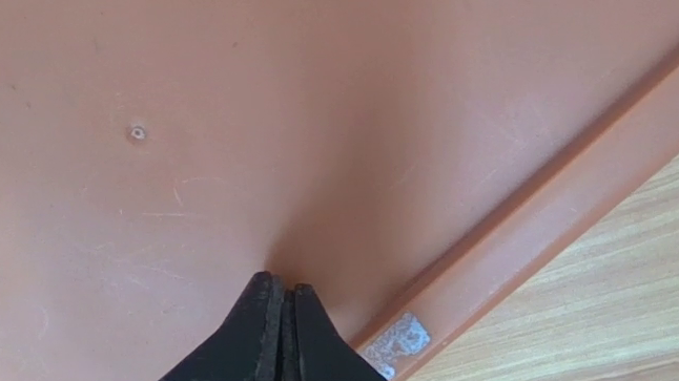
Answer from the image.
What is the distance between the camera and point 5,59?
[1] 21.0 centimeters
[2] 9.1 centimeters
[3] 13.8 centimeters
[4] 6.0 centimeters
[3] 13.8 centimeters
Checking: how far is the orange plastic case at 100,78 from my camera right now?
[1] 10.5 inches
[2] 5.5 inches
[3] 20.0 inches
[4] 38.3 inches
[2] 5.5 inches
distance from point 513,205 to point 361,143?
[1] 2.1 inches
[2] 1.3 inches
[2] 1.3 inches
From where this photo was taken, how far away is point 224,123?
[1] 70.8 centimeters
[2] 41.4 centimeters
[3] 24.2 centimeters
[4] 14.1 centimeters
[4] 14.1 centimeters
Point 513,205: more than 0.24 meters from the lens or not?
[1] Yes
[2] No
[2] No
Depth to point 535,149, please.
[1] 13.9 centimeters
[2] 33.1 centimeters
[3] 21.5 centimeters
[1] 13.9 centimeters
